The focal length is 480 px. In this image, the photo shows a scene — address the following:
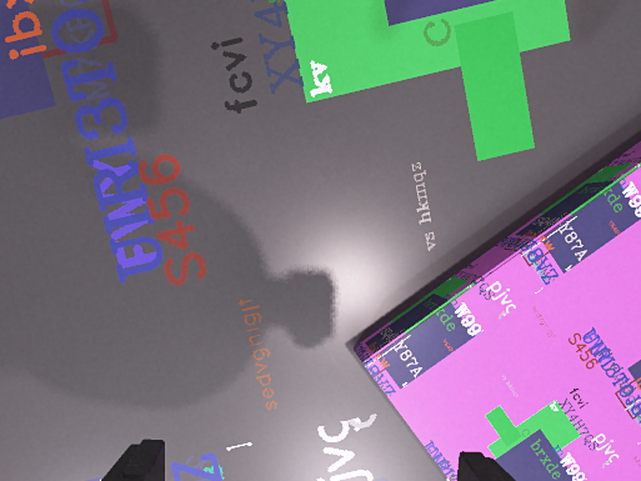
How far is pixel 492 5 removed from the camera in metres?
0.232

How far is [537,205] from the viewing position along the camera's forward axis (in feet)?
0.785

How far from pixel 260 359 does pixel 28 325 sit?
112 mm

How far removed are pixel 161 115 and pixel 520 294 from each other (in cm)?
17.7

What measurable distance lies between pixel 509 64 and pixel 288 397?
18.6cm

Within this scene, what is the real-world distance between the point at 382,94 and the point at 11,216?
0.180 m

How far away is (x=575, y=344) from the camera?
219 mm

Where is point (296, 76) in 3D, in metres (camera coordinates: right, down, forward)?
(-0.012, -0.073, 0.223)

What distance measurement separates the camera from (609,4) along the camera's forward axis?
0.782ft

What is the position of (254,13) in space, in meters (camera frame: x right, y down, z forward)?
(-0.030, -0.100, 0.219)

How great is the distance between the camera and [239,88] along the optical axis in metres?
0.220

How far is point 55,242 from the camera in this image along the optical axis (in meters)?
0.212

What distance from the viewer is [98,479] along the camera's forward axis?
21.9 cm

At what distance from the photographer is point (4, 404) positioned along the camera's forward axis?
0.212 meters

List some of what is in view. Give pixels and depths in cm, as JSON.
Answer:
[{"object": "book", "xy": [582, 339], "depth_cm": 22.0}]
